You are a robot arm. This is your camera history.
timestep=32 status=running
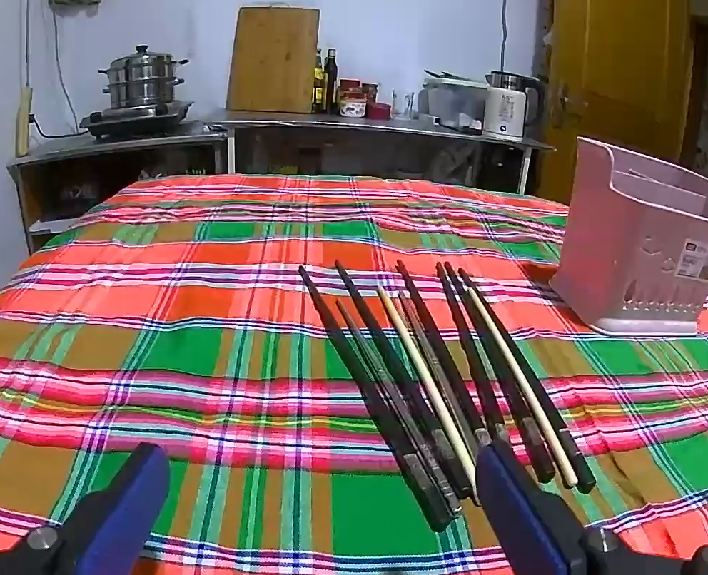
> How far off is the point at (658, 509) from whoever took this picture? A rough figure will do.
16 centimetres.
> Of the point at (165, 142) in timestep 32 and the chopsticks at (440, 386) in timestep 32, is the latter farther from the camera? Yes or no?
No.
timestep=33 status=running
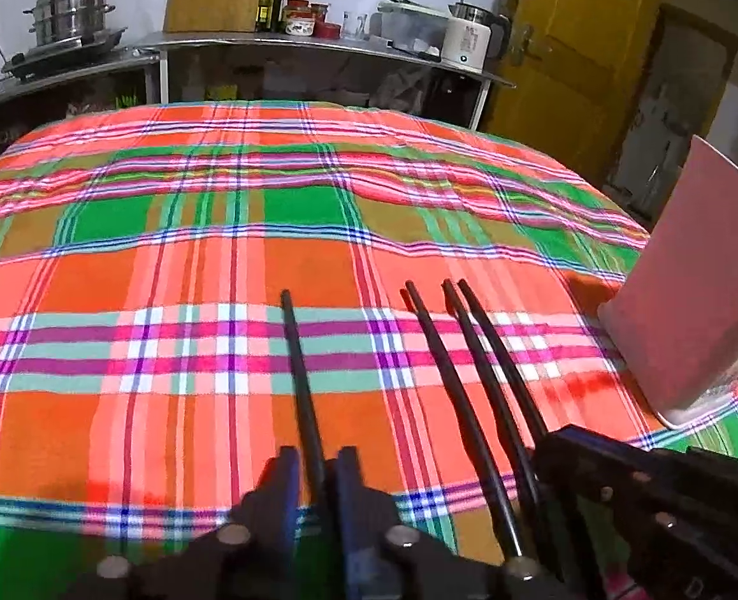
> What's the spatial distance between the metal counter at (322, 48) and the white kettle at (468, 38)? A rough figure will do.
47 centimetres.
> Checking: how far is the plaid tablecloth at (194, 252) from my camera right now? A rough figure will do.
17 centimetres.
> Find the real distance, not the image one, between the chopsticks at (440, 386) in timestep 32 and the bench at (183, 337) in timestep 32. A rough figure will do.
16 centimetres.
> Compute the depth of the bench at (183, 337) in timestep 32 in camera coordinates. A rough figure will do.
26 centimetres.
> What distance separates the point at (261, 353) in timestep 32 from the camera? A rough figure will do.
25 centimetres.
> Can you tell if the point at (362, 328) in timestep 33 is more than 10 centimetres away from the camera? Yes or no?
Yes.
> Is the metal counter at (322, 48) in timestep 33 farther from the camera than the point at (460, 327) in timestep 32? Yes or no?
Yes.
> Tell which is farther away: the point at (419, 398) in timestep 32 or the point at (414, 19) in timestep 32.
The point at (414, 19) in timestep 32.
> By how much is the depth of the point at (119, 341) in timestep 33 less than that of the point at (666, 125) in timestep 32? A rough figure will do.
142 centimetres.
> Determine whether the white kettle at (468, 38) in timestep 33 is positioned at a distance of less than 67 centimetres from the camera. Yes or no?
No.
